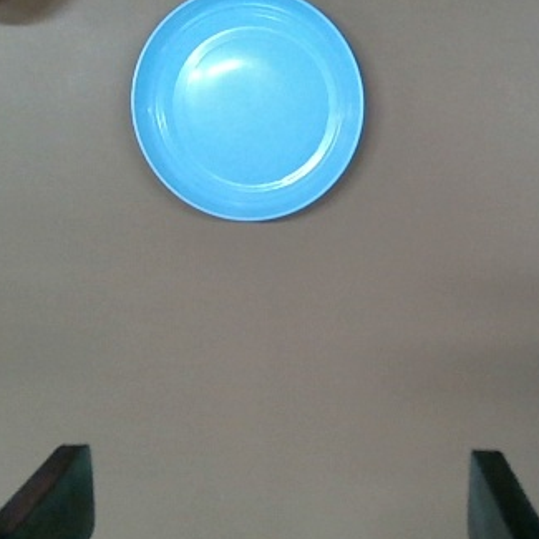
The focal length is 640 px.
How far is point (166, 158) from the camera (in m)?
0.565
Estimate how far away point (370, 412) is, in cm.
61.6
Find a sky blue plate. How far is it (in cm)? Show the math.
Pixel: (247, 103)
Endpoints: (131, 103), (365, 103)
Span in the image = 365 - 131 = 234 px
True span: about 20.2 cm
Distance = focal length * true span / span in the image = 640 * 20.2 / 234 = 55.2 cm
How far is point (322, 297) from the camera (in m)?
0.599
